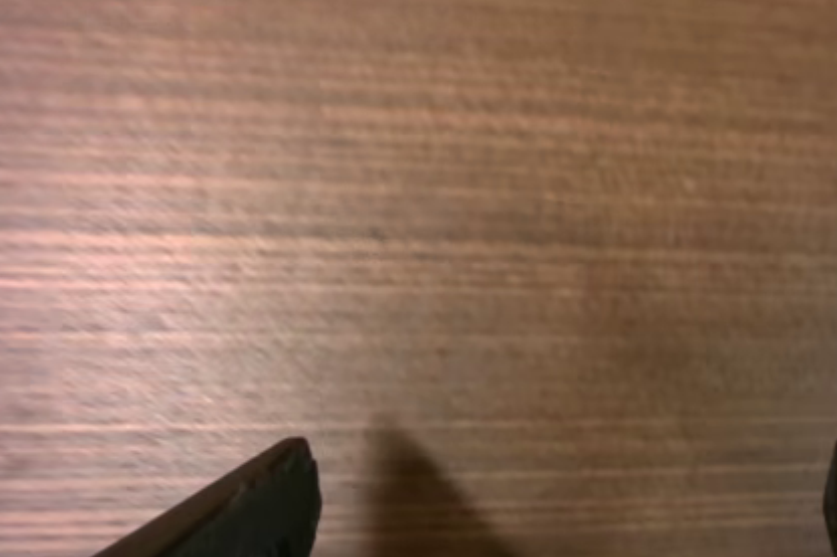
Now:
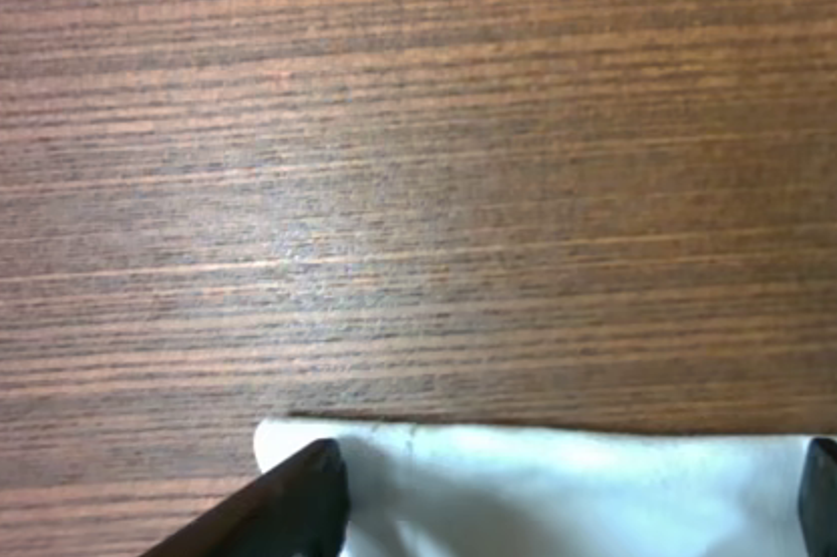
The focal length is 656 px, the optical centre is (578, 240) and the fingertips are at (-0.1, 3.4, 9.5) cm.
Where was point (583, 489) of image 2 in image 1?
out of view
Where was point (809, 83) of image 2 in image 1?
[642, 300]
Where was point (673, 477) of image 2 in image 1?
out of view
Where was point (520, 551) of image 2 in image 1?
out of view
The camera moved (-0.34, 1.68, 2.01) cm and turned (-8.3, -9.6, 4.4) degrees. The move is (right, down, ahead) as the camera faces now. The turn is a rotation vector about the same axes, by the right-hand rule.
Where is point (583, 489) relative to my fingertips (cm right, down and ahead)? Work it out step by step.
Match in image 1: out of view, so can't triangulate
Depth by eye ≈ 10.3 cm
Right of the camera = (x − centre x) × depth ÷ focal length = (583 − 578) × 10.3 ÷ 656 = 0.1 cm
Down from the camera = (y − centre y) × depth ÷ focal length = (489 − 240) × 10.3 ÷ 656 = 3.9 cm
Offset = (right, down, depth) − fingertips = (0.1, 3.9, 10.3) − (-0.1, 3.4, 9.5) = (0.2, 0.5, 0.8) cm
Between the fingers? yes
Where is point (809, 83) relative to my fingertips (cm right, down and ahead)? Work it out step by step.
Match in image 1: (642, 300)
Lens distortion: small
With the camera's turn undone = (642, 300) rotated by (8.3, 9.6, -4.4) degrees = (757, 195)
Shift in y = 195 − 83 = 112 px
Pixels from centre = 195 − 240 = -45 px
Depth = (focal length × move down − pixels from centre × move ahead) ÷ shift = (656 × 1.68 − (-45) × 2.01) ÷ 112 = (1102.08 − (-90.45)) ÷ 112 = 1192.53 ÷ 112 = 10.6 cm
Right of the camera = (x − centre x) × depth ÷ focal length = (809 − 578) × 10.6 ÷ 656 = 3.7 cm
Down from the camera = (y − centre y) × depth ÷ focal length = (83 − 240) × 10.6 ÷ 656 = -2.5 cm
Offset = (right, down, depth) − fingertips = (3.7, -2.5, 10.6) − (-0.1, 3.4, 9.5) = (3.8, -5.9, 1.1) cm
Between the fingers? no
